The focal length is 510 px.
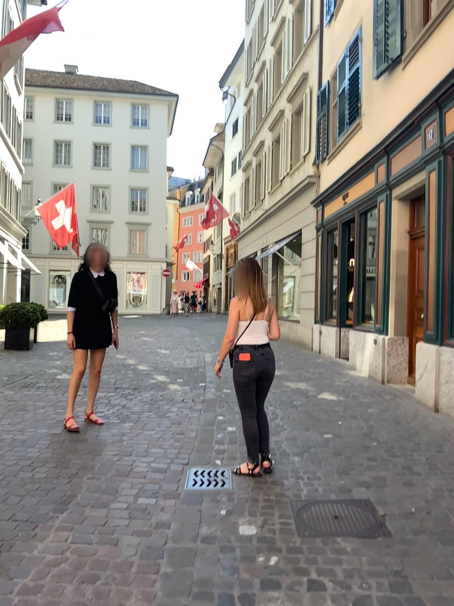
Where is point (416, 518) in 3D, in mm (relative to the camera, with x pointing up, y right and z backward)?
(-1266, 1098, -2947)

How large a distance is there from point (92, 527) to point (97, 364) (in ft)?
7.39

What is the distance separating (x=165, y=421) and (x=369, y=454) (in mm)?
1942

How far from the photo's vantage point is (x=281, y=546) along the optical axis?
2600 millimetres

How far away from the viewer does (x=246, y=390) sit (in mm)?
3639

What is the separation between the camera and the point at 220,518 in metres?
2.92

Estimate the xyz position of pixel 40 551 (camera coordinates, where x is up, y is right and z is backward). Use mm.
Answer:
(-1221, -917, -2467)

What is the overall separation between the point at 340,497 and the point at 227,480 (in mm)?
774

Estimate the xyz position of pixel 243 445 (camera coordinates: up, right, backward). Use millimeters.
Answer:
(-1171, 127, -4117)

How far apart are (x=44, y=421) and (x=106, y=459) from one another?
1170 millimetres

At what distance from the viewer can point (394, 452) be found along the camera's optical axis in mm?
4082

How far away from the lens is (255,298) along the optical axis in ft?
11.8

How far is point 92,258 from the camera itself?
190 inches

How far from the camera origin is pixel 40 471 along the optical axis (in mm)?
3520

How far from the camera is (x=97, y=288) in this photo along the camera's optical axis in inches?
188

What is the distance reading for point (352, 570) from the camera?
2389mm

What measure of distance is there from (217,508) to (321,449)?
4.54 feet
